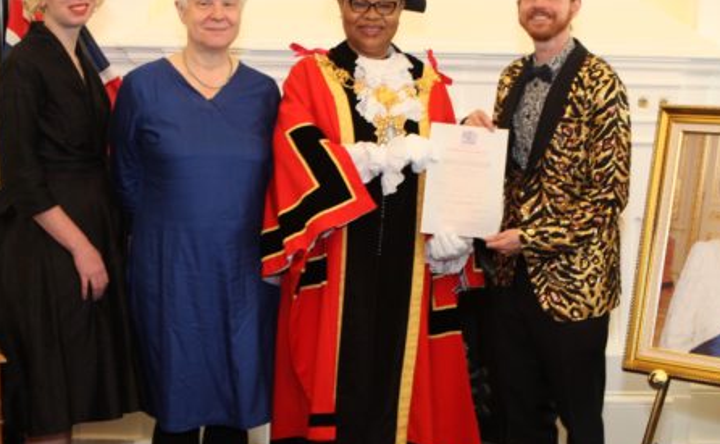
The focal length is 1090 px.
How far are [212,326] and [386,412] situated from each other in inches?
19.9

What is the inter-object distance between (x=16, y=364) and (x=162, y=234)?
0.50m

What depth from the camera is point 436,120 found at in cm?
285

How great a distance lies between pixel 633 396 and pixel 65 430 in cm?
217

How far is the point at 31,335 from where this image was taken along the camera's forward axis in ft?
8.98

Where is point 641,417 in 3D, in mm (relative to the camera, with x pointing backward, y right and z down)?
(-4028, 1057, 733)

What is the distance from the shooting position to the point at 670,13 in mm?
4140

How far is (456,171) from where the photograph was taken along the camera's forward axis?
2.73m

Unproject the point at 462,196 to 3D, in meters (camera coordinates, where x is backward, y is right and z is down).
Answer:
(-2.73, 0.26, -0.06)

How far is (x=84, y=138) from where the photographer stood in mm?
2790

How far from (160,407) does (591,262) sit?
3.86 feet

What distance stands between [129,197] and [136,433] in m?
1.58

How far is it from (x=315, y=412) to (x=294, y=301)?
0.29 m

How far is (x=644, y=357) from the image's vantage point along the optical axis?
112 inches

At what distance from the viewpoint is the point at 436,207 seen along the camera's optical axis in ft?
8.99

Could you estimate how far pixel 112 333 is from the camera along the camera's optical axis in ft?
9.37

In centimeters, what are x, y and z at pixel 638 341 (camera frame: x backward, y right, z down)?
(-287, 74, 32)

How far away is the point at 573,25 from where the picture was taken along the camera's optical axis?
409 cm
